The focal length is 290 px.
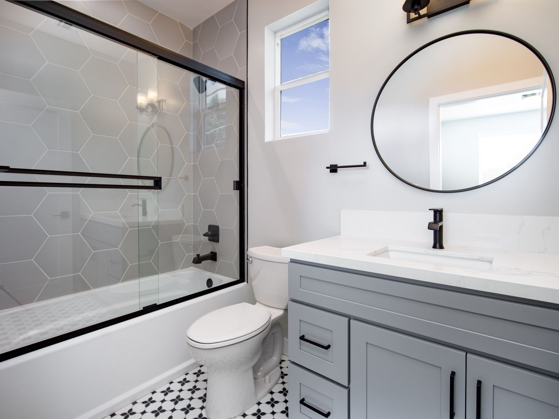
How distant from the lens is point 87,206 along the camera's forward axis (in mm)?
1808

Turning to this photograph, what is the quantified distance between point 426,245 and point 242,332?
3.29ft

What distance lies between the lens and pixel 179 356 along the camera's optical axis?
1.88 m

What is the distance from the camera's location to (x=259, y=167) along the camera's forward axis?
227 cm

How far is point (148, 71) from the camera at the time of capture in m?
1.87

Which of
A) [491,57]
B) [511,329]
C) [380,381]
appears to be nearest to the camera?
[511,329]

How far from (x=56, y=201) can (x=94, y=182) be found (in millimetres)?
219

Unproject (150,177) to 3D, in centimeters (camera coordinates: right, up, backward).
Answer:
(-85, 21, -195)

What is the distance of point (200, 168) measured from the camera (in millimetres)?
2215

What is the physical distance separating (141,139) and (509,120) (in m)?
2.03

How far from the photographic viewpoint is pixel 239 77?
2.43m

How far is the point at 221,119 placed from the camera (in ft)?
7.49

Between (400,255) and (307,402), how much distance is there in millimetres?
803

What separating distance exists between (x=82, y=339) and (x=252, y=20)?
2.43 metres

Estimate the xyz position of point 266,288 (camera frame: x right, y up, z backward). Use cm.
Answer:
(-8, -50, -182)

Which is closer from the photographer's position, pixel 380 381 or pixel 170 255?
pixel 380 381

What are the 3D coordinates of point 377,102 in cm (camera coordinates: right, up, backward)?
(56, 61, -162)

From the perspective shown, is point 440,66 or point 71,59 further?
point 71,59

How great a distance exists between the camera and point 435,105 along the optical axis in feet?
4.70

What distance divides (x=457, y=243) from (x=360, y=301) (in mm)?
645

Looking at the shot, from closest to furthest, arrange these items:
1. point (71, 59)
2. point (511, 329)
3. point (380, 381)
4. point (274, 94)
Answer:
point (511, 329), point (380, 381), point (71, 59), point (274, 94)

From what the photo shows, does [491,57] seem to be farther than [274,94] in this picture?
No

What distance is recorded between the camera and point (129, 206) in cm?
190
